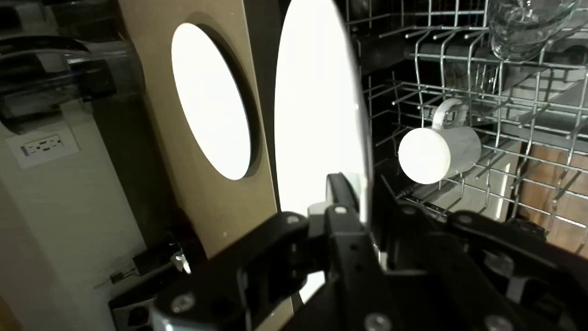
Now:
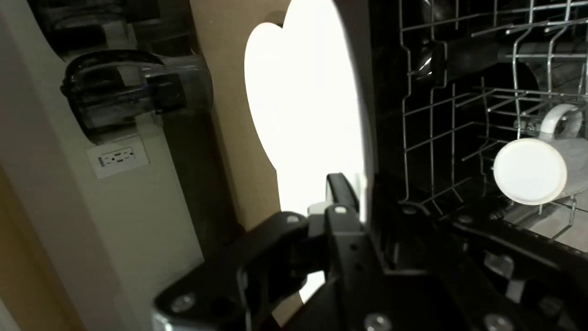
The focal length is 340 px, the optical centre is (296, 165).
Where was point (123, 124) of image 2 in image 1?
[48, 112]
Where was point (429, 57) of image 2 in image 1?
hidden
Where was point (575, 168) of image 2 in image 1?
[460, 152]
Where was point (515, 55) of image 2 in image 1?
[417, 54]
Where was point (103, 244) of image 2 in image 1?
[34, 236]
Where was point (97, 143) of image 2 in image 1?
[19, 133]
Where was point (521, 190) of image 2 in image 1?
[419, 171]
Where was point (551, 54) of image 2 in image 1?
[442, 55]
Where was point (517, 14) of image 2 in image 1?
[419, 17]
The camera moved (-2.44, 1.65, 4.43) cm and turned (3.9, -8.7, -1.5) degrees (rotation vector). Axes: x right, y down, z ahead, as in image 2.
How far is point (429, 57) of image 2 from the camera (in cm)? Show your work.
Same point in image 1: hidden, so can't triangulate
Estimated depth: about 44.8 cm
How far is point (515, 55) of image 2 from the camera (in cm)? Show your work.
Same point in image 1: (417, 54)
Lens distortion: small
Without the rotation = (417, 54) rotated by (-3.9, 8.7, 1.5) degrees = (479, 76)
Shift in x = 479 - 515 = -36 px
Pixels from centre = 479 - 296 = 183 px
Depth = (focal length * move right - pixels from centre * move ahead) / shift = (340 * (-2.44) - 183 * 4.43) / (-36) = (-829.6 - 810.69) / (-36) = -1640.29 / (-36) = 45.6 cm
